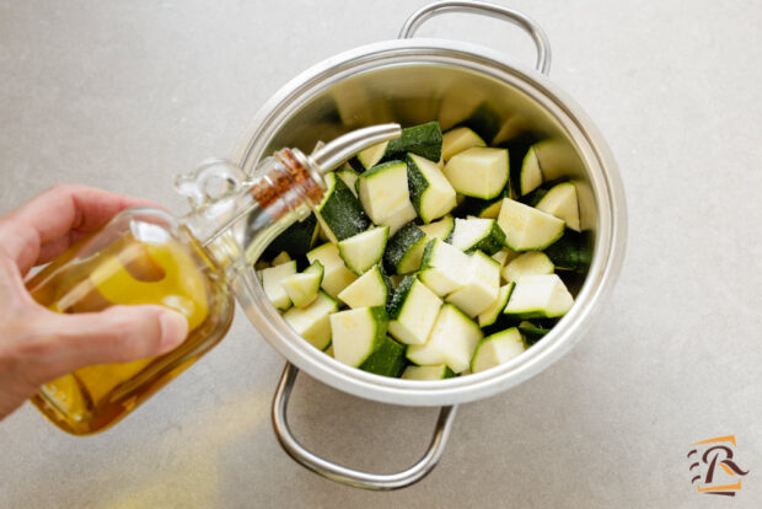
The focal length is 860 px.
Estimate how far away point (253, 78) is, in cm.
75.3
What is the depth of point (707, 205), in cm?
71.9
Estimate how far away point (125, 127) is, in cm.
73.7
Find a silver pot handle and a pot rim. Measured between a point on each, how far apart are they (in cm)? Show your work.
Silver pot handle: at (339, 469), depth ≈ 51.7 cm
Pot rim: at (573, 130), depth ≈ 56.8 cm
Offset in the image plane ≈ 26.0 cm
Depth offset = 56.8 - 51.7 = 5.1 cm
Total distance = √(offset in the image plane² + depth offset²) = √(26.0² + 5.1²) = 26.5 cm
